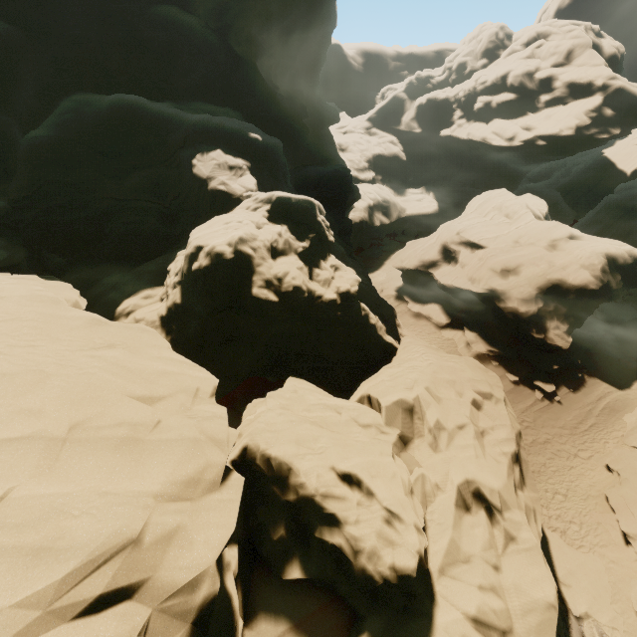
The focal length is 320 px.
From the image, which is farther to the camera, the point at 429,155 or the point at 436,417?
the point at 429,155

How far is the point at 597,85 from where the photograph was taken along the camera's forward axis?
33156 millimetres

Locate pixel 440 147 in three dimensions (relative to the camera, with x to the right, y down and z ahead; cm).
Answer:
(1840, -2576, 4806)

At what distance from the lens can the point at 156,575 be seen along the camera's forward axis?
5477mm

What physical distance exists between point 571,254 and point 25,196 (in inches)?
1378

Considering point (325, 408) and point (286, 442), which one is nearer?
point (286, 442)

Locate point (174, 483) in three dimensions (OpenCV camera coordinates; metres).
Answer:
(-2.94, 3.37, 6.51)

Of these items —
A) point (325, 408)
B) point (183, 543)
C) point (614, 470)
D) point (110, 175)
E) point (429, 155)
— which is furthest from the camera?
point (429, 155)

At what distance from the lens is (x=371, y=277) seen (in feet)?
114

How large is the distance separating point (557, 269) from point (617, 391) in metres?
8.61

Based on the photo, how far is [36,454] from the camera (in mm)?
5922

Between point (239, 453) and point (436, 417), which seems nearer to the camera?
point (239, 453)

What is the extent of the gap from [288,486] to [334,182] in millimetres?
25559

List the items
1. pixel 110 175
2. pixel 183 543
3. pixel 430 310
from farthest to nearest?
pixel 430 310 > pixel 110 175 > pixel 183 543

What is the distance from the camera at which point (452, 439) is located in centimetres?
1174

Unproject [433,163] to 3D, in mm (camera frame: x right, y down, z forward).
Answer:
(18329, -24677, 50781)

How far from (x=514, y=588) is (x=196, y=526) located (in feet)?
30.6

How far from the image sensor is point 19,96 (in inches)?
773

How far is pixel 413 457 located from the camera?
437 inches

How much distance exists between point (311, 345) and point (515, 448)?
397 inches

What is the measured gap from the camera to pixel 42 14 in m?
20.4

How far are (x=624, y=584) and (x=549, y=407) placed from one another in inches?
337

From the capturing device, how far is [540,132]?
33.9m
